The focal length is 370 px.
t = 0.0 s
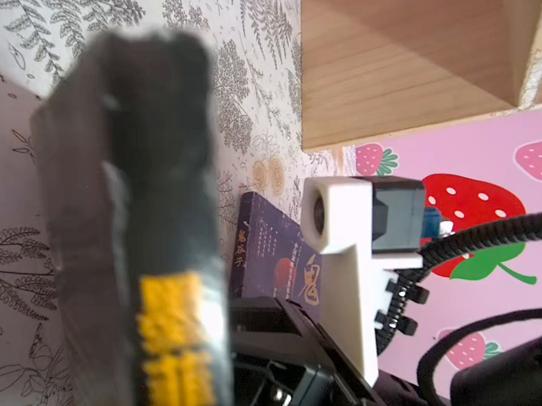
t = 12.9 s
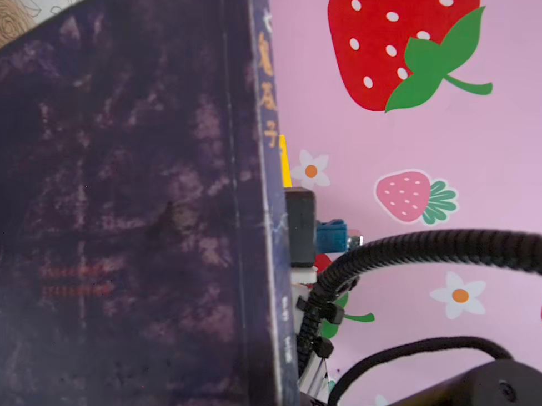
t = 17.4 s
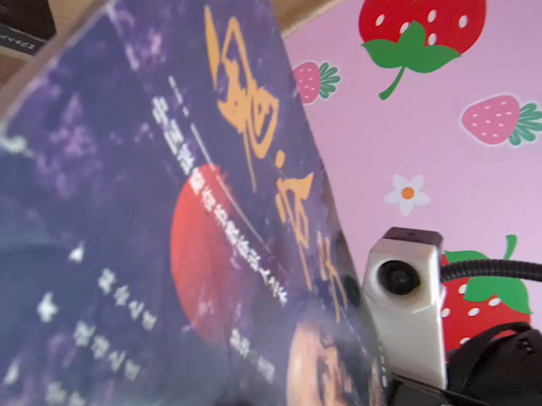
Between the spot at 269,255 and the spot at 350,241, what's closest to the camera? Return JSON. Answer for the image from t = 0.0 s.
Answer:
{"estimate": "spot at 350,241"}
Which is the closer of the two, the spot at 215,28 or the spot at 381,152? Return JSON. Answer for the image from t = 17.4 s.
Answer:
{"estimate": "spot at 215,28"}
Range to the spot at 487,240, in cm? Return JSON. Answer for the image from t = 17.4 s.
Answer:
{"estimate_cm": 63.0}
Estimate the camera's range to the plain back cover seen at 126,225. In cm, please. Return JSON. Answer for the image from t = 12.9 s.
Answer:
{"estimate_cm": 10.6}
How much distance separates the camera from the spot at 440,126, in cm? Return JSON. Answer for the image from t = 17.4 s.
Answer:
{"estimate_cm": 63.7}
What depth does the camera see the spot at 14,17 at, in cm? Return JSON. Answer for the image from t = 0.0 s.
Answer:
{"estimate_cm": 14.7}
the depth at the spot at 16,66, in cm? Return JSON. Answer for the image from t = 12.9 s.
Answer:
{"estimate_cm": 13.0}
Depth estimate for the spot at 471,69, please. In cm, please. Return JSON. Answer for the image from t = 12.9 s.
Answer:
{"estimate_cm": 50.7}
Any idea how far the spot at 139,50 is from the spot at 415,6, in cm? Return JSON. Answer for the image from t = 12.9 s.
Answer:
{"estimate_cm": 49.6}
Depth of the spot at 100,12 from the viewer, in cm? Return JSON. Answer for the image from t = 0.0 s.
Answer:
{"estimate_cm": 19.2}
